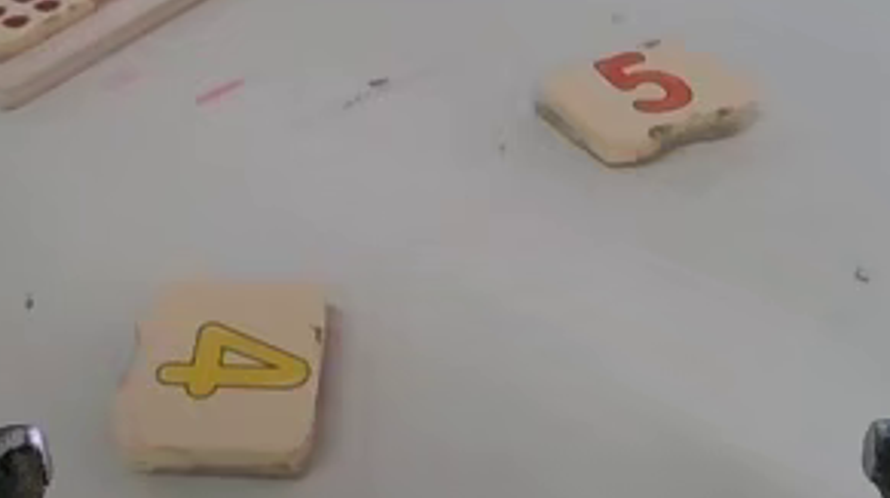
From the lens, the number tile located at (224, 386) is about 0.162 meters away.
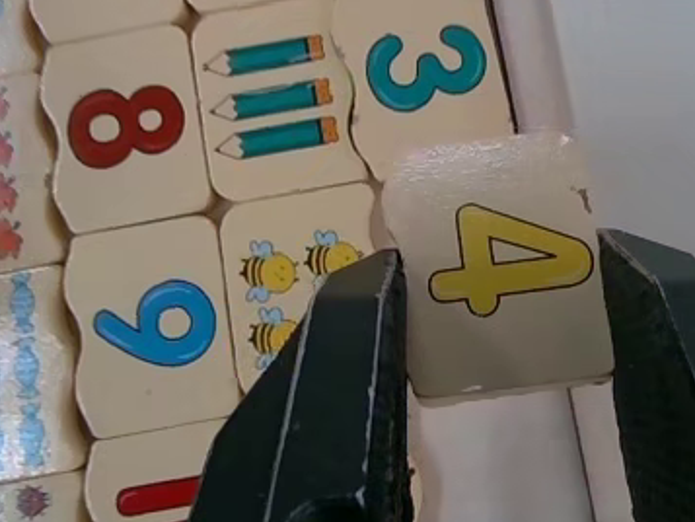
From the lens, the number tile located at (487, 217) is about 0.097 meters away.
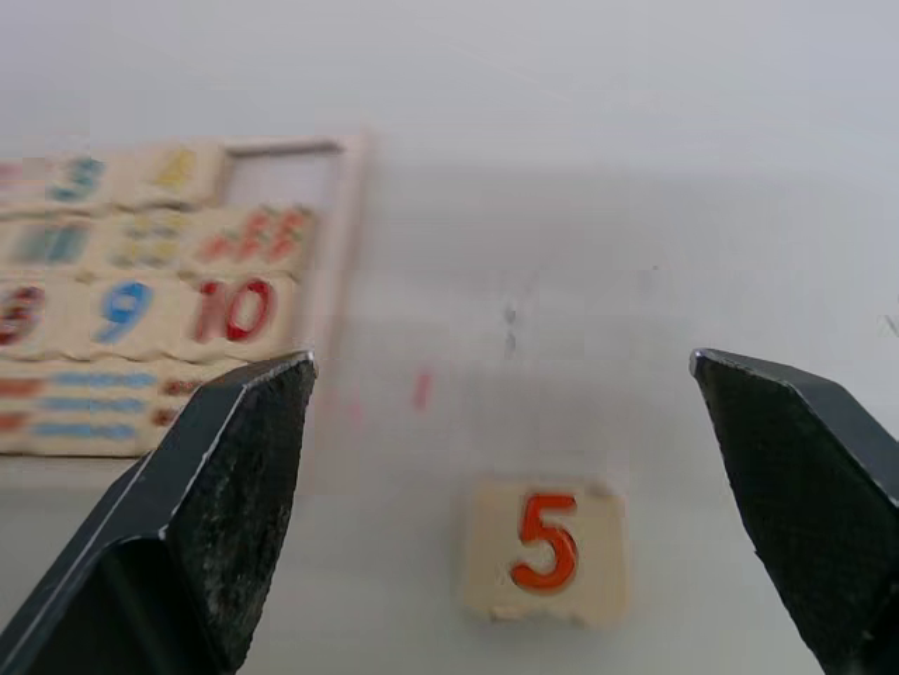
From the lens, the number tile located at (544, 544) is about 0.121 meters away.
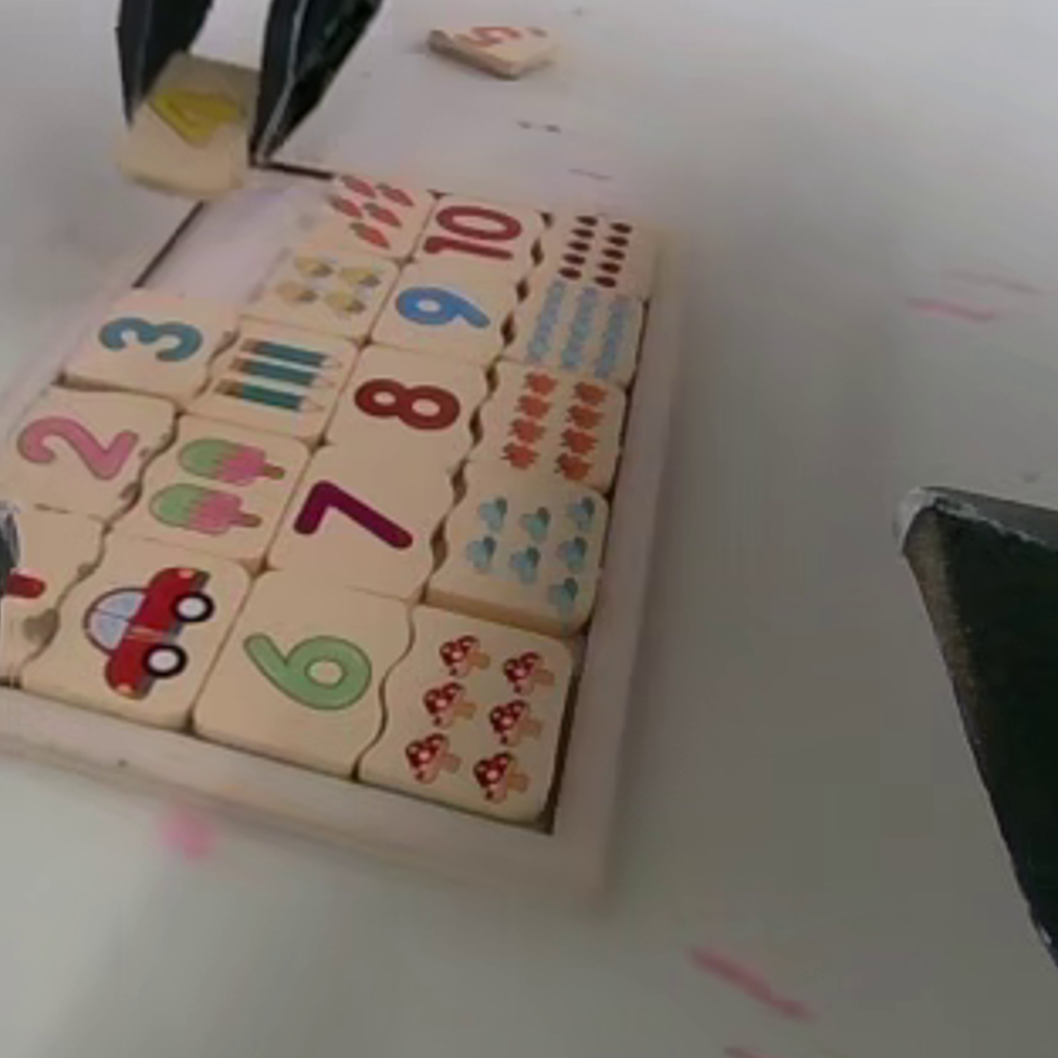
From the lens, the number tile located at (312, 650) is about 0.214 meters away.
